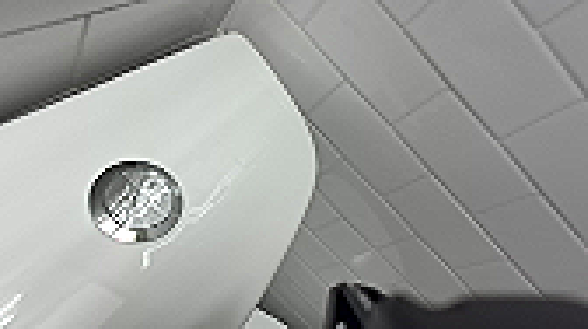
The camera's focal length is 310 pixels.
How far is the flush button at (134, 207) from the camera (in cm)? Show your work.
Actual span ~ 5.6 cm
Opposite edges: (134, 162), (134, 243)
Span in pixels = 243 - 162 = 81 px
Depth = focal length * actual span / span in pixels = 310 * 5.6 / 81 = 21.4 cm
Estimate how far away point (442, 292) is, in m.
0.47
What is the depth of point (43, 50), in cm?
19.8
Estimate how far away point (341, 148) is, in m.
0.42
